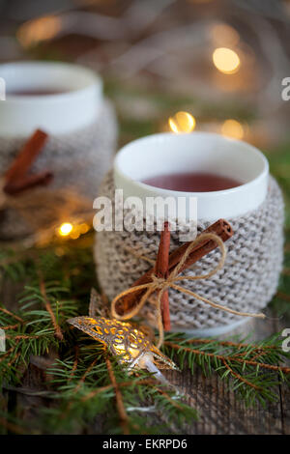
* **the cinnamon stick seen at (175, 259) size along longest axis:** 0.071 m
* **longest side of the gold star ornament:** 0.060 m
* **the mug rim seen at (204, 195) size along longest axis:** 0.079 m
